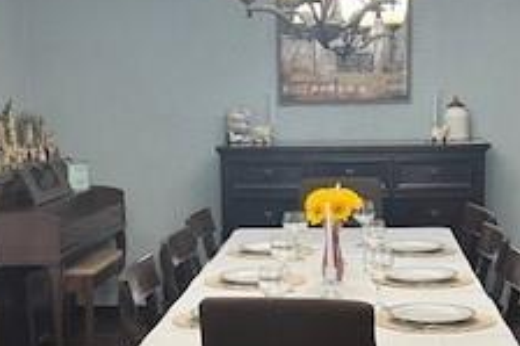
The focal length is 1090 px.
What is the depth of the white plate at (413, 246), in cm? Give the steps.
Endpoints: (389, 246), (445, 246)
Actual size ≈ 22.7 cm
Size in pixels = 445 − 389 = 56 px
Distance = focal length × actual size / size in pixels = 1090 × 22.7 / 56 = 441.8 cm
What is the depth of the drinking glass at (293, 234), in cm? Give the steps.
Endpoints: (295, 210), (295, 259)
Actual size ≈ 19.9 cm
Size in pixels = 259 − 210 = 49 px
Distance = focal length × actual size / size in pixels = 1090 × 19.9 / 49 = 442.7 cm
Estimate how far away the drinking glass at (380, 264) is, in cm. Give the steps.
Endpoints: (374, 237), (382, 285)
Actual size ≈ 17.2 cm
Size in pixels = √((382 − 374)² + (285 − 237)²) = 49 px
Distance = focal length × actual size / size in pixels = 1090 × 17.2 / 49 = 382.6 cm
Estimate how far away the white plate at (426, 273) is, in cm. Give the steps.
Endpoints: (384, 275), (458, 275)
Actual size ≈ 25.4 cm
Size in pixels = 458 − 384 = 74 px
Distance = focal length × actual size / size in pixels = 1090 × 25.4 / 74 = 374.1 cm
